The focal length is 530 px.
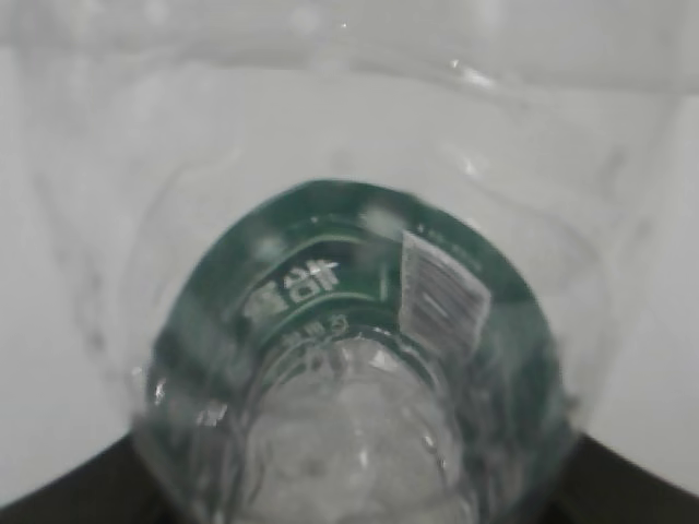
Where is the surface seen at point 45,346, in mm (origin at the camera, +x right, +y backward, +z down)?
(-112, -197, 38)

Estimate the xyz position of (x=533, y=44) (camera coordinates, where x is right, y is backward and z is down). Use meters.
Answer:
(0.118, -0.352, -0.129)

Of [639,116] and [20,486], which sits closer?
[20,486]

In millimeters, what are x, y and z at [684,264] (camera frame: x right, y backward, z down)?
(139, -227, 9)

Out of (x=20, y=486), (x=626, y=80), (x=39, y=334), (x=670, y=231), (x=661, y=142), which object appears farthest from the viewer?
(x=626, y=80)

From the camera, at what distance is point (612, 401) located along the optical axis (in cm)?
17.8

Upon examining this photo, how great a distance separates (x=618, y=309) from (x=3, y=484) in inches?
8.51

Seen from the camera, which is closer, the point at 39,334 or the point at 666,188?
the point at 39,334

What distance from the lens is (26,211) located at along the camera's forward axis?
0.258m

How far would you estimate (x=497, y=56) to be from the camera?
0.358m

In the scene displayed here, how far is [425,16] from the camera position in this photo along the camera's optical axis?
353mm

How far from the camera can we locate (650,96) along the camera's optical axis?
342 mm

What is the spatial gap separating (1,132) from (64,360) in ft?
0.623

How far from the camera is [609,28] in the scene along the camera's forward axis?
0.339 m

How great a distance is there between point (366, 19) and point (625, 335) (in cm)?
26.0

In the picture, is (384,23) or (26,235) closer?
(26,235)

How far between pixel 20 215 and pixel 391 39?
0.802 feet

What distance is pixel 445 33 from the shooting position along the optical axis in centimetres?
35.5

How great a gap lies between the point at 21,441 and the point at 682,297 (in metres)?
0.241

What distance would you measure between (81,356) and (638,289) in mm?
214

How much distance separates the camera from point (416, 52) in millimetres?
360

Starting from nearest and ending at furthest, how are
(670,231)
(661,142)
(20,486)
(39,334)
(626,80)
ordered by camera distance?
(20,486), (39,334), (670,231), (661,142), (626,80)

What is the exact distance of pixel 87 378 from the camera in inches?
7.34
